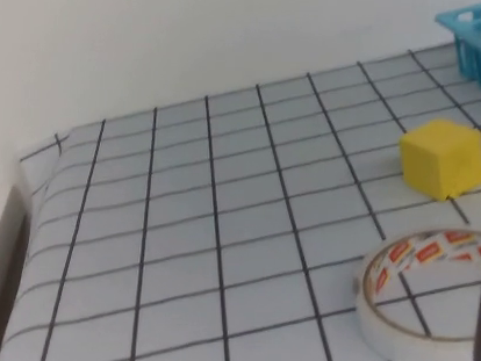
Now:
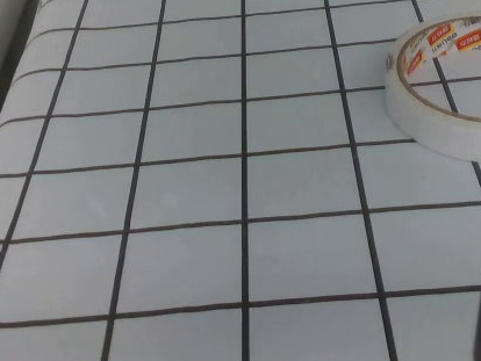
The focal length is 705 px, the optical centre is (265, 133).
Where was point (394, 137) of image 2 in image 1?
out of view
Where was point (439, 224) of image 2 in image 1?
out of view
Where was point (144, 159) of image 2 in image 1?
out of view
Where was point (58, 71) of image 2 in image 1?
[46, 327]
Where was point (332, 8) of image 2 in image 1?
[300, 231]
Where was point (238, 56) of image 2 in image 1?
[217, 290]
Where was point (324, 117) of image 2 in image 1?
[304, 347]
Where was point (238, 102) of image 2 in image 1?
[220, 340]
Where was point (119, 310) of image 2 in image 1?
out of view
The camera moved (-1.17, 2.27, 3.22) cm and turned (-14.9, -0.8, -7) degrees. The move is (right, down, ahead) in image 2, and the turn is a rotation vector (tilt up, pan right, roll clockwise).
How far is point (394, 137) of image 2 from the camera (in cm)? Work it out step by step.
Same point in image 1: out of view, so can't triangulate
Estimated depth ≈ 32.7 cm
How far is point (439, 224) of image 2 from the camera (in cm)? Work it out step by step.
Same point in image 1: out of view, so can't triangulate
Estimated depth ≈ 28.4 cm
